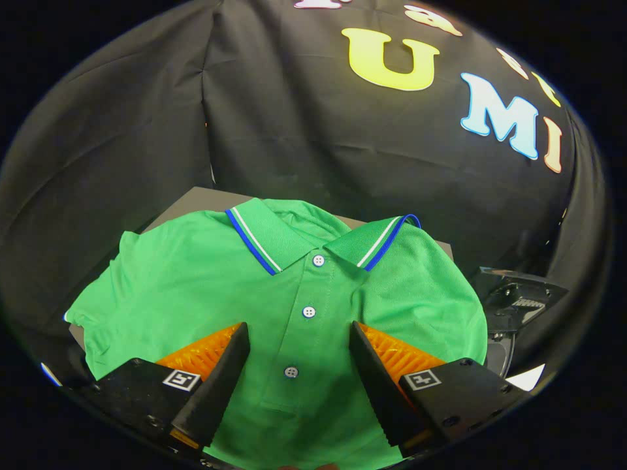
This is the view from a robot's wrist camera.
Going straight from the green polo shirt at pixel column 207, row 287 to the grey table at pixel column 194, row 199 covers 18.3 cm.
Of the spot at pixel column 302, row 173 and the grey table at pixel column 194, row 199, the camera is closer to the grey table at pixel column 194, row 199.
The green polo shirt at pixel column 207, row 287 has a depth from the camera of 15.3 cm.
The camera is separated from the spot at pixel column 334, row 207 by 82.2 cm.
